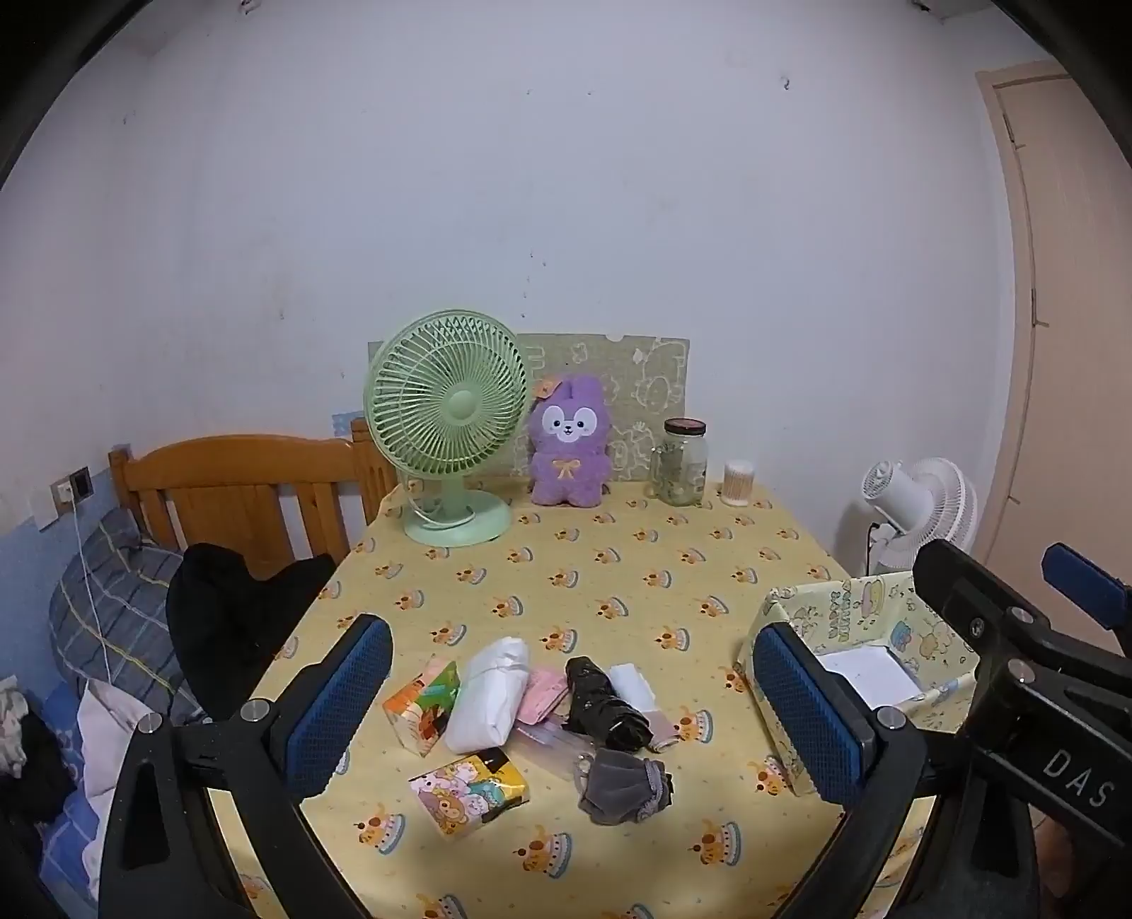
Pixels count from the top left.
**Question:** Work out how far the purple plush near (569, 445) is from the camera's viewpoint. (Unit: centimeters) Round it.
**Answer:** 71cm, roughly.

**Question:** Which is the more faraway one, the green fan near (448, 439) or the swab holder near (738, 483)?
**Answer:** The farther one is the swab holder.

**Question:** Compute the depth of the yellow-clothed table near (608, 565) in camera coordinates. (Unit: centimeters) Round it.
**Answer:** It's about 57cm away.

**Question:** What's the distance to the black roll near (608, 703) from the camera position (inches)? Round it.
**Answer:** Around 12in.

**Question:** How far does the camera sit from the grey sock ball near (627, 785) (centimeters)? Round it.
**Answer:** The camera is 24cm from the grey sock ball near (627, 785).

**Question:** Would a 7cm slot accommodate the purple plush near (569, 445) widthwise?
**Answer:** No.

